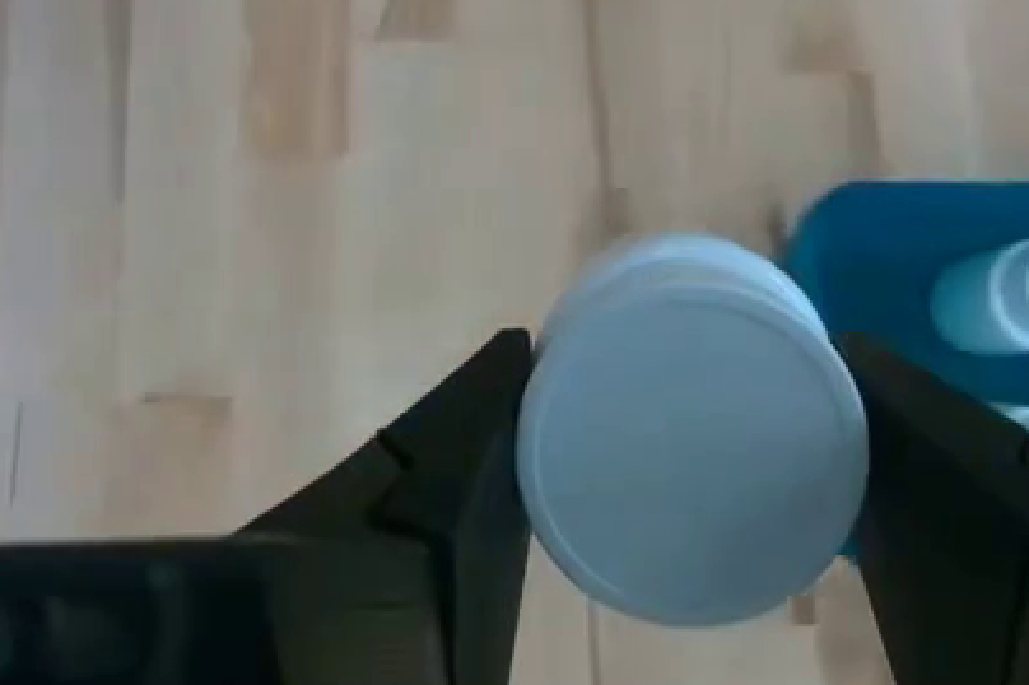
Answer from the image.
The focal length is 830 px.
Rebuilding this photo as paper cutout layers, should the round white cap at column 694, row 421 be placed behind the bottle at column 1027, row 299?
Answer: no
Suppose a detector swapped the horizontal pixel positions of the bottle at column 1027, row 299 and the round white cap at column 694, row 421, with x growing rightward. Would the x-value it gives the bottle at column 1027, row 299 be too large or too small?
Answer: too small
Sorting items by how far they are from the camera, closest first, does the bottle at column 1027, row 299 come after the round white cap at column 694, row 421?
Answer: yes
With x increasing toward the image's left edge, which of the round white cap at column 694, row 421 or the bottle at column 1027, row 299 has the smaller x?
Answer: the bottle
